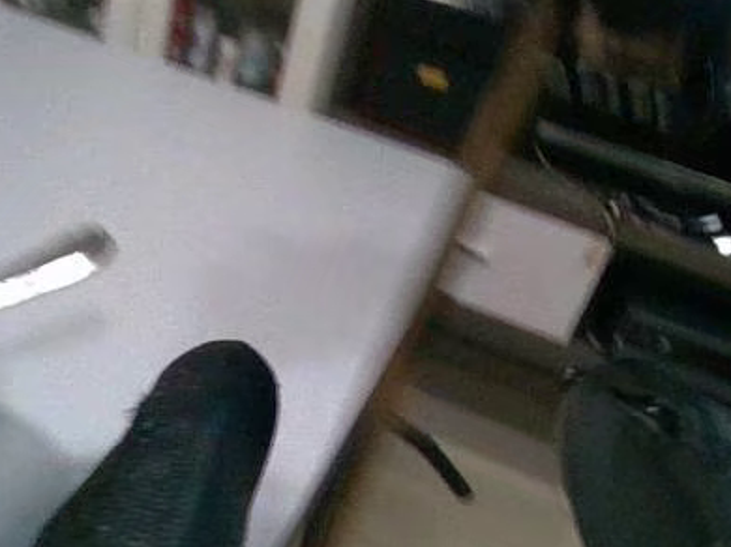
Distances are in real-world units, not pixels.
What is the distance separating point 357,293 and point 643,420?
1.349 feet

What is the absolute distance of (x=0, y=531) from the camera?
247 millimetres

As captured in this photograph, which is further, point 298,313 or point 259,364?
point 298,313

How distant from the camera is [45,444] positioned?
0.290 m

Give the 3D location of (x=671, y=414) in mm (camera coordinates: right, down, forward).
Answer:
(32, 15, 79)

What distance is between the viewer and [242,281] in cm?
46.4

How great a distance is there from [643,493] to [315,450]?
0.882 feet

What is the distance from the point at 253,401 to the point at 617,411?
0.137ft

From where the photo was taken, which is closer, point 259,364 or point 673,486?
point 673,486

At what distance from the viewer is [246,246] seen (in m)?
0.510

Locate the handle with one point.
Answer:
(467,195)

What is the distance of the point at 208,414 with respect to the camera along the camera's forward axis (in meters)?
0.077

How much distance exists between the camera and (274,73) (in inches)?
47.81

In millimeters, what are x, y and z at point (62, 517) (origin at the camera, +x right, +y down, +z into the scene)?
(-26, 21, 64)

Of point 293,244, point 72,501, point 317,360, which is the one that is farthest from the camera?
point 293,244

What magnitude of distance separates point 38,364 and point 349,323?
0.181m

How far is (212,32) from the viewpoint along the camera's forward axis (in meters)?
1.216

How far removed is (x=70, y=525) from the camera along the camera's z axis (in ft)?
0.205
